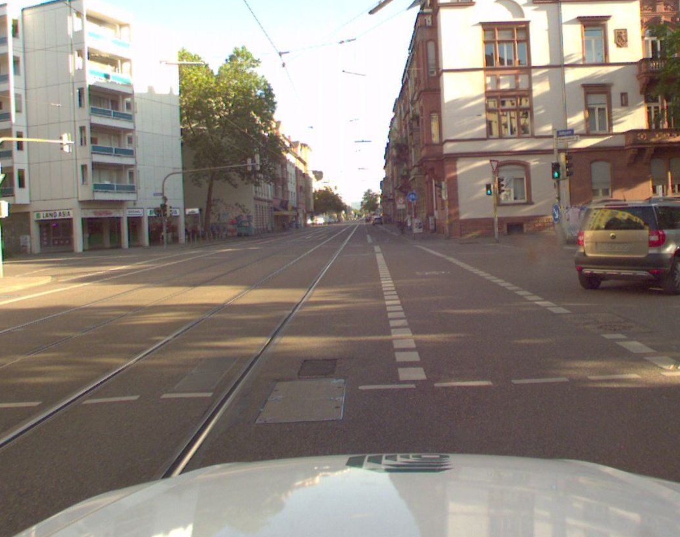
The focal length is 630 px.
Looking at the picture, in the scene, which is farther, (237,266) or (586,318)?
(237,266)

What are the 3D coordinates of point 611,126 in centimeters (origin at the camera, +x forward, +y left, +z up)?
(3503, -1597, 814)

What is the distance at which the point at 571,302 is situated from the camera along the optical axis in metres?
9.89

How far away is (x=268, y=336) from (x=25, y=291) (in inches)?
481

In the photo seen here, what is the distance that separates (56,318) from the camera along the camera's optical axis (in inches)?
461

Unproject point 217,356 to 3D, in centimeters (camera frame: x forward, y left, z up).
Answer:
(734, 133, -95)

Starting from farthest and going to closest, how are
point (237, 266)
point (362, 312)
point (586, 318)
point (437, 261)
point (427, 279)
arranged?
point (237, 266) → point (437, 261) → point (427, 279) → point (362, 312) → point (586, 318)

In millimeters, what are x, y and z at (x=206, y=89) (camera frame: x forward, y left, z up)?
(58610, 12070, 16537)

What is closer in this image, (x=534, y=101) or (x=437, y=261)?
(x=437, y=261)

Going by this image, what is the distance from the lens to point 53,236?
167 feet

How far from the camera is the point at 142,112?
174 feet

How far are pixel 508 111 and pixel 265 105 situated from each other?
1480 inches

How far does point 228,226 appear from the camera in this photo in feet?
238

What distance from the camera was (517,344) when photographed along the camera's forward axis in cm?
712

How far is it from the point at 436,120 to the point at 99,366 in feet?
108

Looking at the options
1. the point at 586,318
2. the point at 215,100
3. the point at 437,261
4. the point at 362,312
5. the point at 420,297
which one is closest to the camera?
the point at 586,318

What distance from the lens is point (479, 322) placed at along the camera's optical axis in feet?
27.9

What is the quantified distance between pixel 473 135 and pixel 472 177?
2434mm

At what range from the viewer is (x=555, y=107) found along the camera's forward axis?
116ft

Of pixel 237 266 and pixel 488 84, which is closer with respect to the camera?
pixel 237 266

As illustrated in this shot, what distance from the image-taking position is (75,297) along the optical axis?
15.4 meters

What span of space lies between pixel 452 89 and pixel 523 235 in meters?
9.27

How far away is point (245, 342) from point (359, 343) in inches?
59.2
